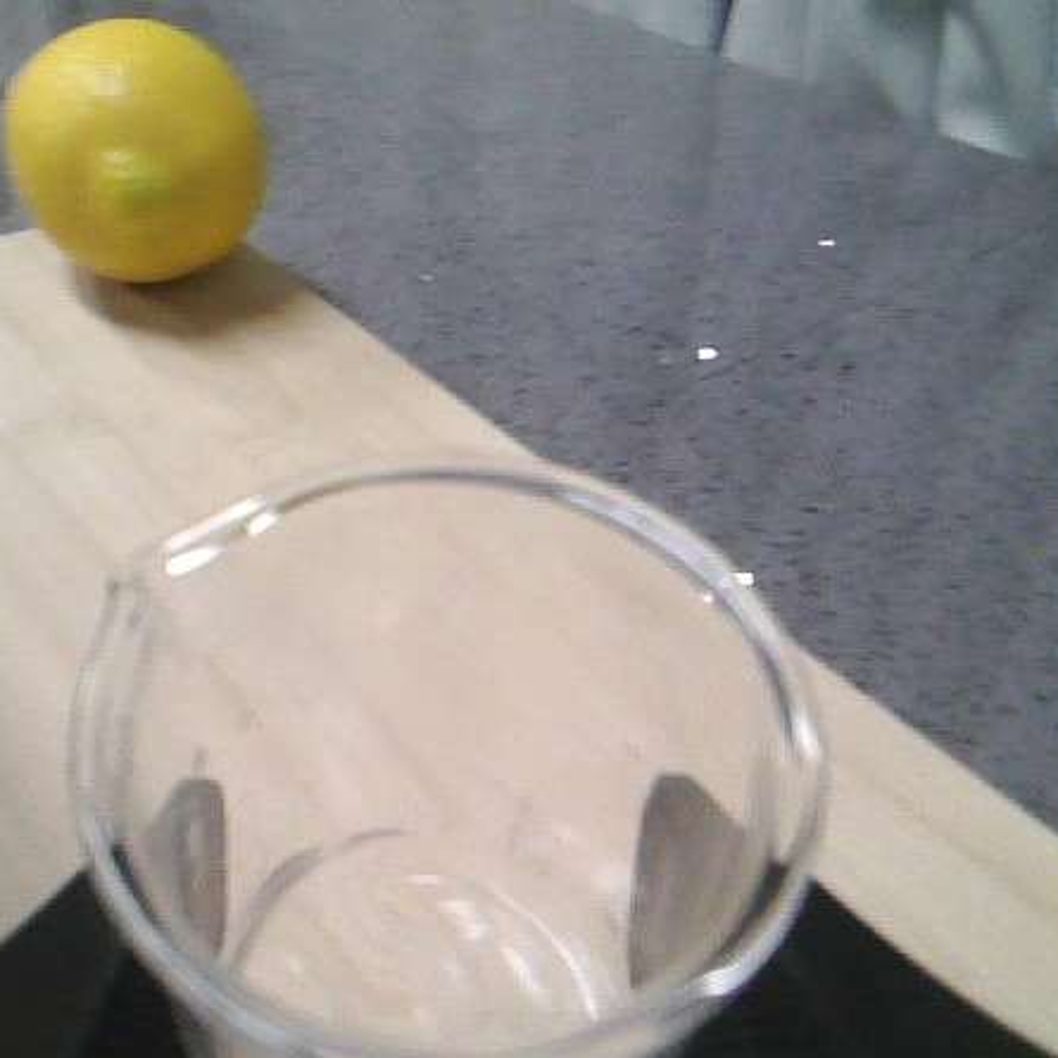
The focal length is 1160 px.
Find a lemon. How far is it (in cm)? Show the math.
Pixel: (129, 124)
Edge pixels: (25, 203), (246, 93)
Size in the image = sqrt((246 - 25)^2 + (203 - 93)^2) = 247 px
True size ≈ 6.1 cm
Distance from the camera = focal length * true size / size in the image = 1160 * 6.1 / 247 = 28.6 cm
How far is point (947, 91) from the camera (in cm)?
49.8
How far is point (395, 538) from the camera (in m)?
0.097
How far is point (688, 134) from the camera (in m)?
0.483
